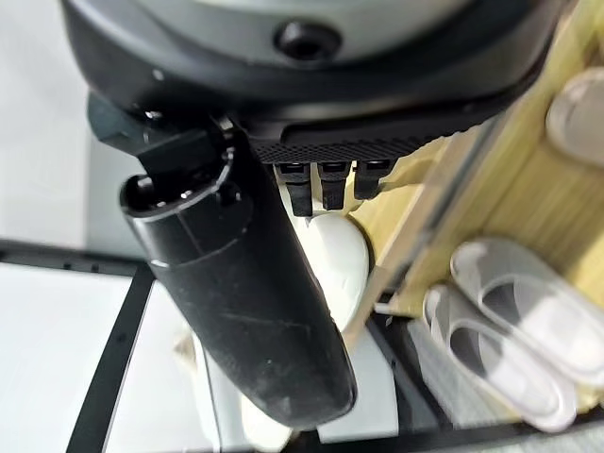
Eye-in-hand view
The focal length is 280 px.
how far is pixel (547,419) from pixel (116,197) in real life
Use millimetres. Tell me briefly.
Measured in 3D, the distance from pixel (116,197) to pixel (547,419) is 588 mm.
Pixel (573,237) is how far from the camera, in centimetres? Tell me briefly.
Measured from the camera, pixel (573,237) is 36.8 cm away.
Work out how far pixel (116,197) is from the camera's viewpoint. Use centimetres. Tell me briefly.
In this image, the depth of pixel (116,197) is roughly 38.8 cm.
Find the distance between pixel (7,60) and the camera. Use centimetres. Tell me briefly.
In camera coordinates, pixel (7,60) has a depth of 29.0 cm.
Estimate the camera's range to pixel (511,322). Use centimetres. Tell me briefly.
Pixel (511,322) lies at roughly 38.7 cm from the camera.
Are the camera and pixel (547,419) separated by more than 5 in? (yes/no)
Yes.
